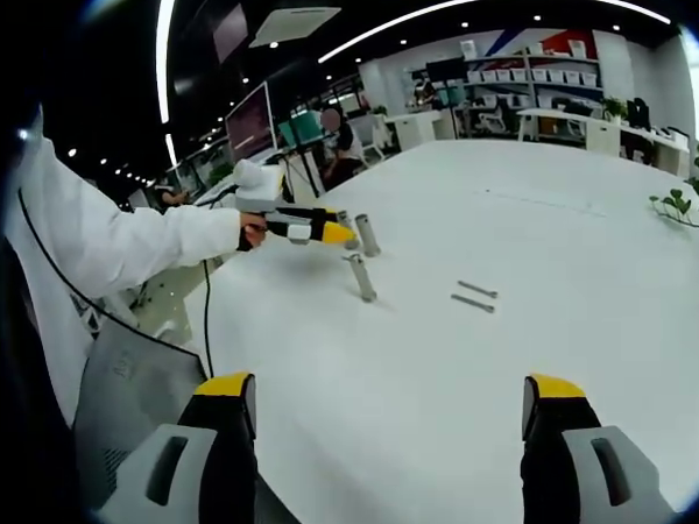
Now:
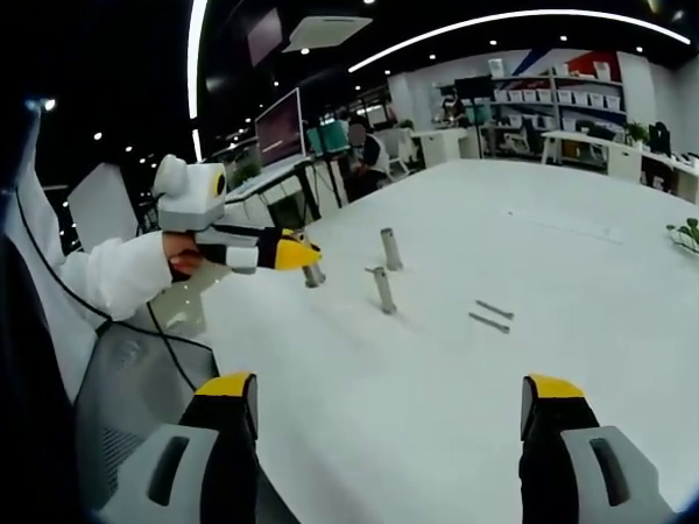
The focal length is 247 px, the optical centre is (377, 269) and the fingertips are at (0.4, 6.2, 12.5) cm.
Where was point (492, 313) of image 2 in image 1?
[475, 292]
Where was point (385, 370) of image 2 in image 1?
[368, 360]
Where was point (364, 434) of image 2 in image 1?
[354, 428]
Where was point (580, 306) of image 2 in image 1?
[566, 282]
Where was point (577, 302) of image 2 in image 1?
[562, 277]
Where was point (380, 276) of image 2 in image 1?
[357, 263]
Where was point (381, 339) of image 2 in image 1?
[363, 328]
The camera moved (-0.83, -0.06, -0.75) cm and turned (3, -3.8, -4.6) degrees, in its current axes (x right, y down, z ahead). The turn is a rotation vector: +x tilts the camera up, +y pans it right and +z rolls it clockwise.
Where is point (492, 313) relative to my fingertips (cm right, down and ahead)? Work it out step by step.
In image 1: (475, 292)
Lens distortion: small
Corrected for the turn = (475, 292) rotated by (-3, 3.8, 4.6) degrees = (492, 315)
Shift in y = 315 - 313 = 2 px, too small to triangulate
Depth ≈ 26.4 cm
Right of the camera ≈ 13.4 cm
Down from the camera ≈ 5.1 cm
Offset = (right, down, depth) - fingertips = (13.4, 5.1, 26.4) - (0.4, 6.2, 12.5) = (13.0, -1.1, 13.9) cm
Between the fingers? no
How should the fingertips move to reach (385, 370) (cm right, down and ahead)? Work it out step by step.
In image 1: (368, 360)
Lens distortion: small
Corrected for the turn = (368, 360) rotated by (-3, 3.8, 4.6) degrees = (376, 374)
Shift in x = 376 - 385 = -9 px, too small to triangulate
Depth ≈ 23.8 cm
Right of the camera ≈ 0.7 cm
Down from the camera ≈ 10.4 cm
Offset = (right, down, depth) - fingertips = (0.7, 10.4, 23.8) - (0.4, 6.2, 12.5) = (0.3, 4.2, 11.3) cm
Between the fingers? no
